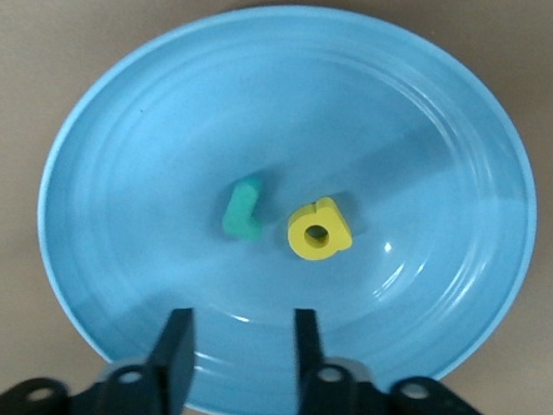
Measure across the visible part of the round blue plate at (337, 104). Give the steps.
Physical size ≈ 18.9 cm
Edges: (49, 275), (521, 141)
Size in pixels = sqrt((521 - 49)^2 + (275 - 141)^2) = 491 px
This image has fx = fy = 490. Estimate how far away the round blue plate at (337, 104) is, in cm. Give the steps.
Depth = focal length * physical size / size in pixels = 490 * 18.9 / 491 = 18.9 cm
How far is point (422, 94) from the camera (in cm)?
18.0
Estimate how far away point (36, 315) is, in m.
0.240
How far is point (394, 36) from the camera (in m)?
0.160
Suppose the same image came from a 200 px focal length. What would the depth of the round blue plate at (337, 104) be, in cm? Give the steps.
Depth = focal length * physical size / size in pixels = 200 * 18.9 / 491 = 7.7 cm
